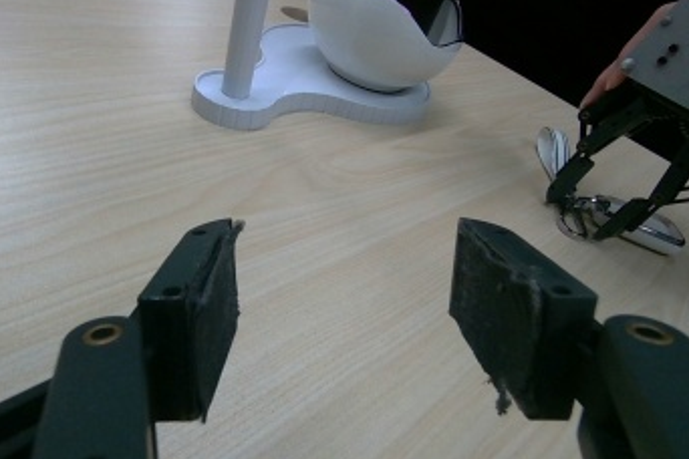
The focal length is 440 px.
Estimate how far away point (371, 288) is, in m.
0.225
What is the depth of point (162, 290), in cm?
7.2
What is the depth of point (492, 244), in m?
0.087
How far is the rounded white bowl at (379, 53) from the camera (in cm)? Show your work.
Physical size ~ 12.0 cm
Edges: (309, 21), (454, 55)
Apparent size = sqrt((454 - 309)**2 + (55 - 21)**2) = 149 px
Distance from the camera = focal length * physical size / apparent size = 440 * 12.0 / 149 = 35.4 cm
